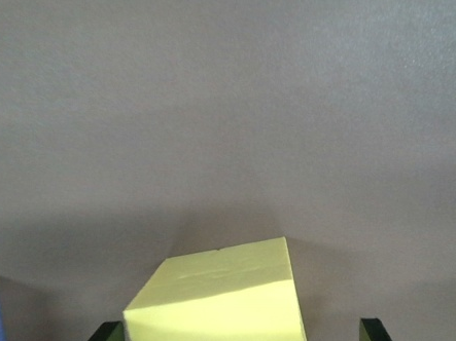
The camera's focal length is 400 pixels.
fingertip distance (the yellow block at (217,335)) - 25 millimeters.
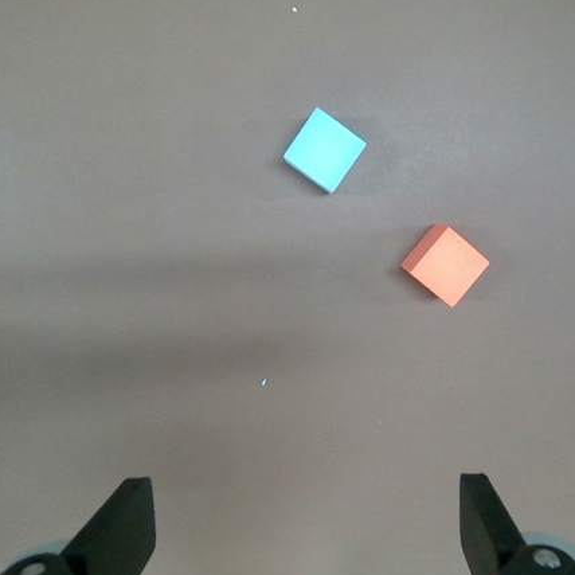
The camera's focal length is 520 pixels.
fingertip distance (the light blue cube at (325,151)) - 402 millimeters.
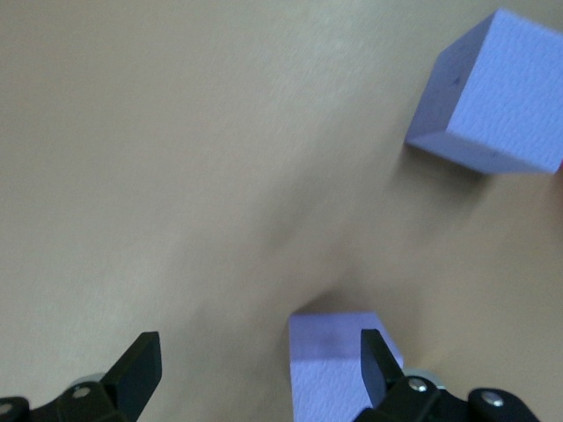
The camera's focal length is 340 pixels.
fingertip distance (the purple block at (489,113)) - 154 millimeters.
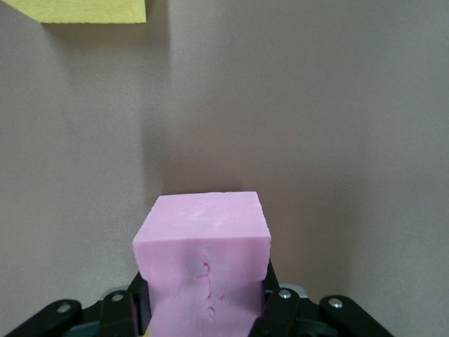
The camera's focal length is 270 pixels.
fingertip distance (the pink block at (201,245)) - 57 millimeters.
